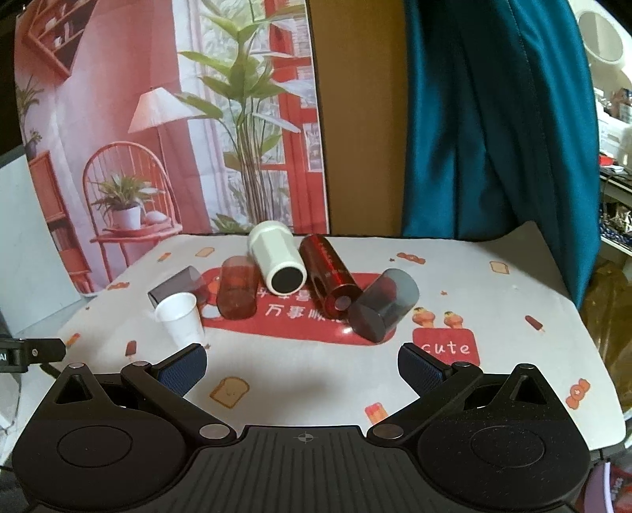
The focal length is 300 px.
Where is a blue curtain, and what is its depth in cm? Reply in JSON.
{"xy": [494, 118], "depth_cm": 38.1}
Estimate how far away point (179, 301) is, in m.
0.419
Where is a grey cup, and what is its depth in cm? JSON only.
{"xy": [385, 304], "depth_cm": 37.6}
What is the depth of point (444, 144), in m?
0.492
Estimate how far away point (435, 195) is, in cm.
57.4
